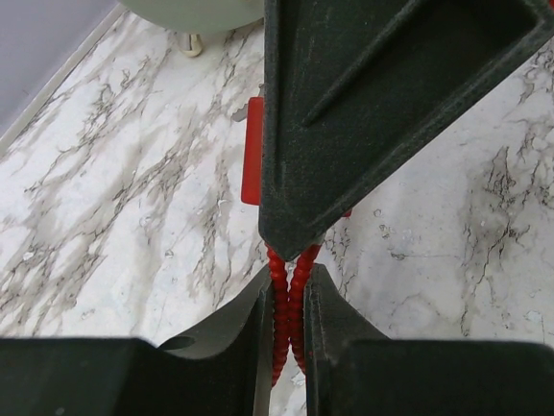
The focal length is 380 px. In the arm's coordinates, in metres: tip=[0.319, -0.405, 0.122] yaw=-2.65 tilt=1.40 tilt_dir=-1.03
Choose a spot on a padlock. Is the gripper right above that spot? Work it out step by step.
Padlock: pixel (251, 154)
Going straight down, the gripper lands at: (343, 333)
Gap right in the picture: about 0.005 m (measured in the arm's xy plane; from this camera angle, the point appears left of the landing spot)
Gap up in the picture: about 0.014 m
Picture right, in the arm's axes = (cos(yaw), sin(yaw)) = (cos(-2.65), sin(-2.65)) = (-0.882, -0.472)
Picture up, in the arm's axes = (-sin(yaw), cos(yaw)) = (0.472, -0.882)
Move = gap right * picture right + gap up * picture up = 0.005 * (-0.882, -0.472) + 0.014 * (0.472, -0.882) = (0.002, -0.015) m
Target = tip + move = (0.319, -0.405) + (0.002, -0.015) = (0.321, -0.420) m
Length of the move = sqrt(0.002^2 + (-0.015)^2) = 0.015 m
Lined up (within 0.02 m)? 0.015 < 0.02, so yes
